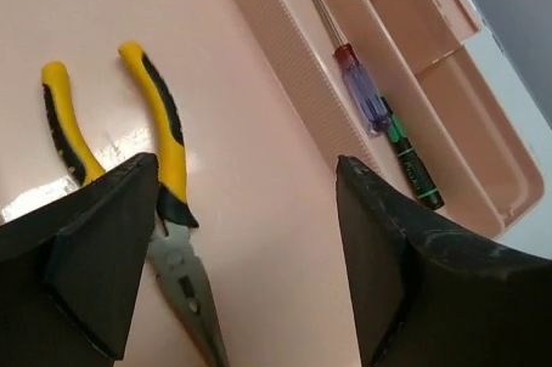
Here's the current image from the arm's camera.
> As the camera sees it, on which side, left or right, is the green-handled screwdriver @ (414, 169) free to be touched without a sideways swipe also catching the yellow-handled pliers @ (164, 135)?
right
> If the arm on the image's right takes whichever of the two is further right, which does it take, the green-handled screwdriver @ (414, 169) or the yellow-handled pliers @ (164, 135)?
the green-handled screwdriver
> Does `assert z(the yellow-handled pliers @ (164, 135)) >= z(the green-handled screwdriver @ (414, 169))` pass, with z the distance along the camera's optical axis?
no
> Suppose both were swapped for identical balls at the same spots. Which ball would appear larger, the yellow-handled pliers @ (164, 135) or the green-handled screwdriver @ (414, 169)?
the yellow-handled pliers
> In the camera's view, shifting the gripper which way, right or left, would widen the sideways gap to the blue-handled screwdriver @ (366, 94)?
left
